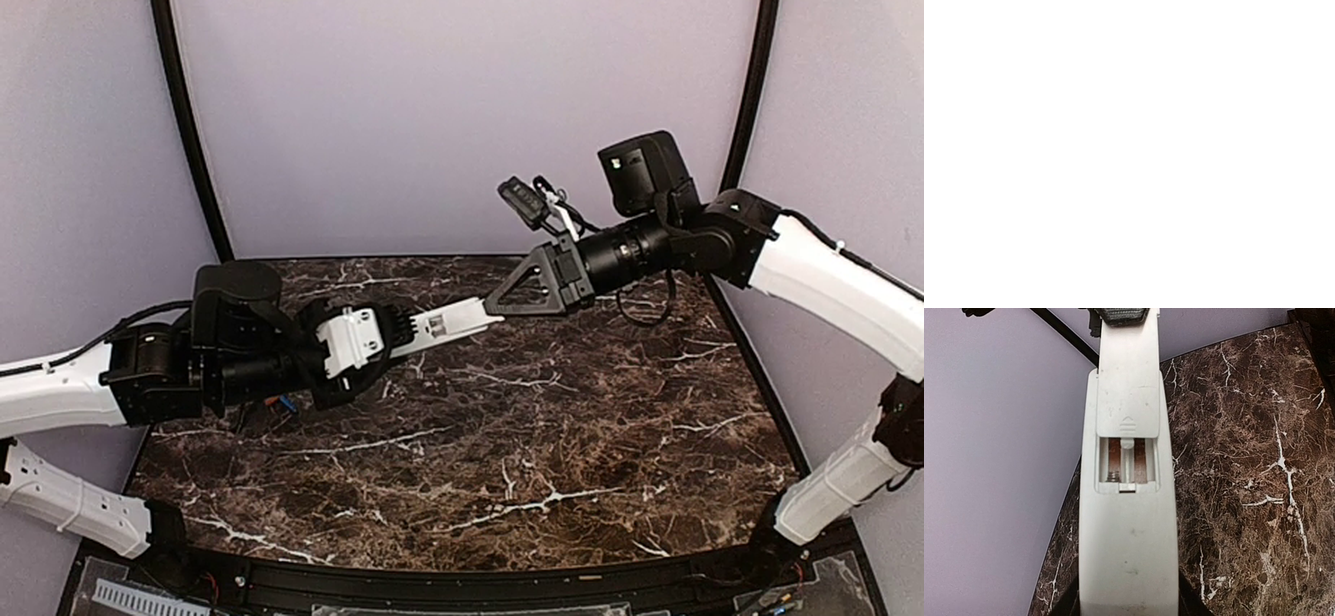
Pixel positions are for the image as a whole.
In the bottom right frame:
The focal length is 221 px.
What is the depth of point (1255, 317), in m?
0.487
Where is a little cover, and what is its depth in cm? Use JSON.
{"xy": [1128, 404], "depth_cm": 8.2}
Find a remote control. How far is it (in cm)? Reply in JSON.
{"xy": [1128, 552], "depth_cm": 7.0}
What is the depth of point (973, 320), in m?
0.489
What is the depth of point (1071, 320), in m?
0.710
